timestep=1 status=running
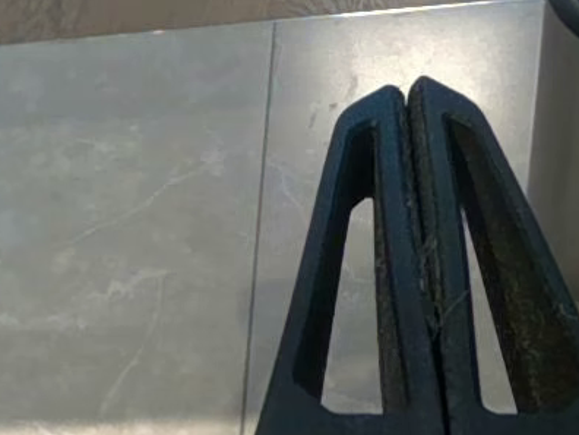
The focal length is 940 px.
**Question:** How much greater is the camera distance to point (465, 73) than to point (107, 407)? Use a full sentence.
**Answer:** The depth of point (465, 73) exceeds that of point (107, 407) by 178 millimetres.

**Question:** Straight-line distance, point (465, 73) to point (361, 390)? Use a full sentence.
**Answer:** The vector from point (465, 73) to point (361, 390) has a length of 397 millimetres.

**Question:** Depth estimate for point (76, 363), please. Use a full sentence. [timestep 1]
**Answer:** The z-distance from the camera to point (76, 363) is 892 millimetres.

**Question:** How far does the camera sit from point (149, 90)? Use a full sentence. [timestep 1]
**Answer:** The distance between the lens and point (149, 90) is 1093 millimetres.

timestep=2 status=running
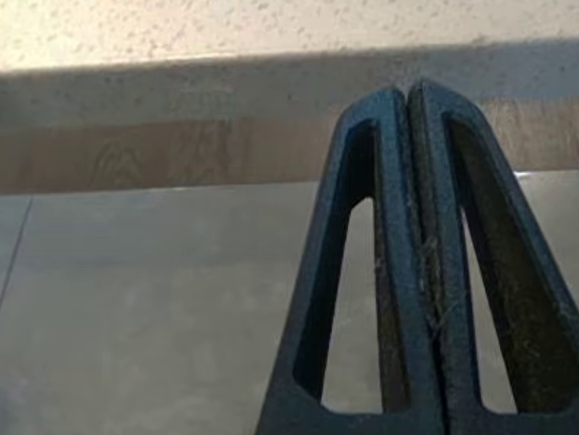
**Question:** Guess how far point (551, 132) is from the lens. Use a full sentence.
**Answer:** Point (551, 132) is at a depth of 1379 millimetres.

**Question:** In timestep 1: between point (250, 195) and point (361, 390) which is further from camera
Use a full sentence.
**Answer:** Of point (250, 195) and point (361, 390), the one with the larger depth is point (250, 195).

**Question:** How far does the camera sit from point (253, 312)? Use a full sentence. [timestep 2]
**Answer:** The distance between the lens and point (253, 312) is 1268 millimetres.

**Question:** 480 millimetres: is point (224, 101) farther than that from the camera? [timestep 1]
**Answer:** Yes

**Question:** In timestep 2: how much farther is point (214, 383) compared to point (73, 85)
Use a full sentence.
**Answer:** The depth of point (214, 383) exceeds that of point (73, 85) by 804 millimetres.

